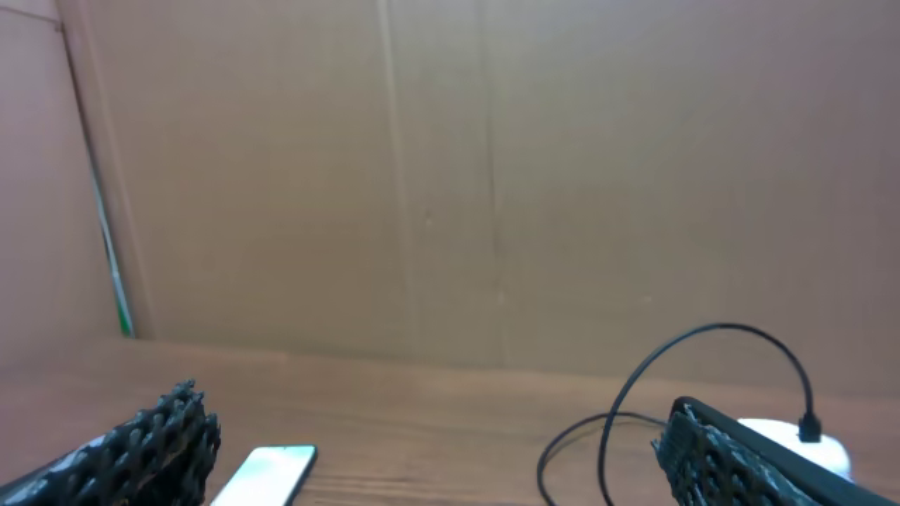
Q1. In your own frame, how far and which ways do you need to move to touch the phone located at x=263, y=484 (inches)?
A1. left: 7.1 in, then down: 12.8 in, then forward: 9.4 in

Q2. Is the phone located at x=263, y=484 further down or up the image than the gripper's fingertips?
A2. down

